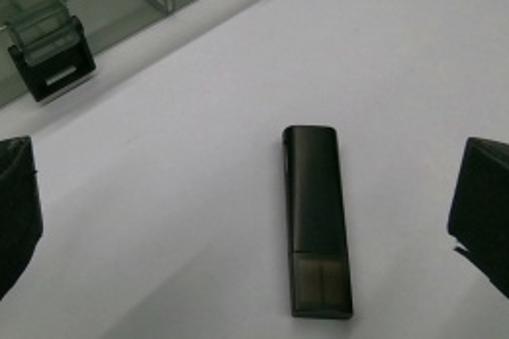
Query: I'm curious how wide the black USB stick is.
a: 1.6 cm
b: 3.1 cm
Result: a
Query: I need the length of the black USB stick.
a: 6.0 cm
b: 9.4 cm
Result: a
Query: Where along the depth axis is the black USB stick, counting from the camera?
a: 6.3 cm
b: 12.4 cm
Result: b
